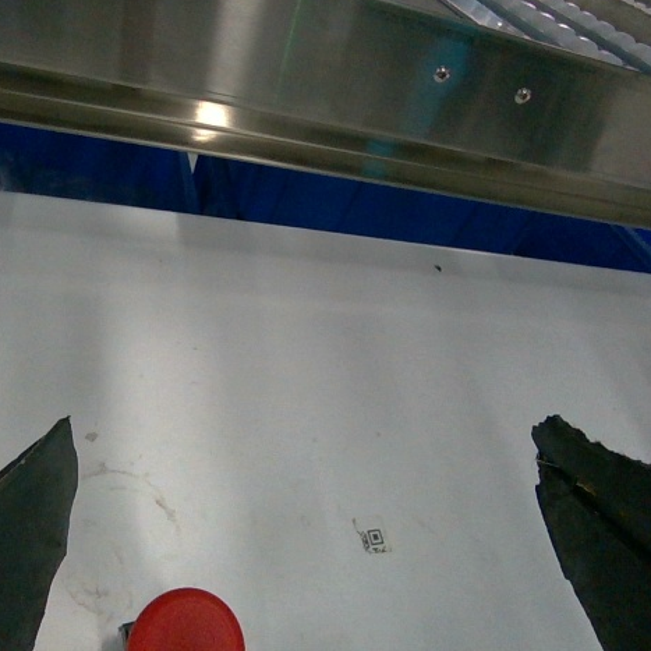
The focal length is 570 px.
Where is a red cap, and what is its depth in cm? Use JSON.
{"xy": [186, 619], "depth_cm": 18.0}
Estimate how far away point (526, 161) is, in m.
0.363
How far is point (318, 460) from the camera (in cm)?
31.7
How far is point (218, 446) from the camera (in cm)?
30.3
